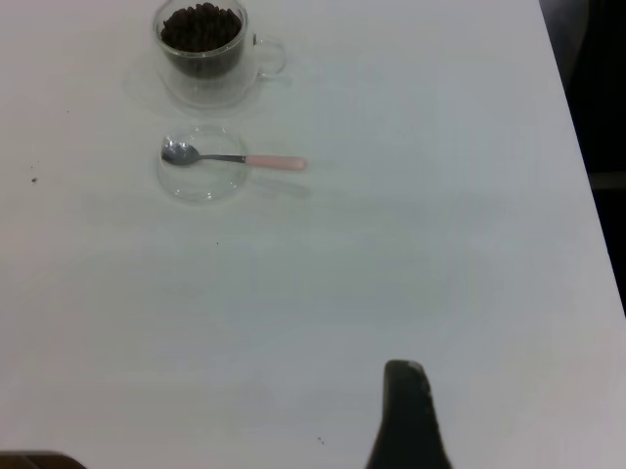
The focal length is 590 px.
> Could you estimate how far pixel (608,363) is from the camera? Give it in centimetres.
46.5 cm
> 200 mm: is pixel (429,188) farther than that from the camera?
yes
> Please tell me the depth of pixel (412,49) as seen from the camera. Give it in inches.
24.5 in
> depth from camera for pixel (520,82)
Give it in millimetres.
601 mm
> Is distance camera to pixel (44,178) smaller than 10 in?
no
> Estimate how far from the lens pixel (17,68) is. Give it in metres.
0.611 m
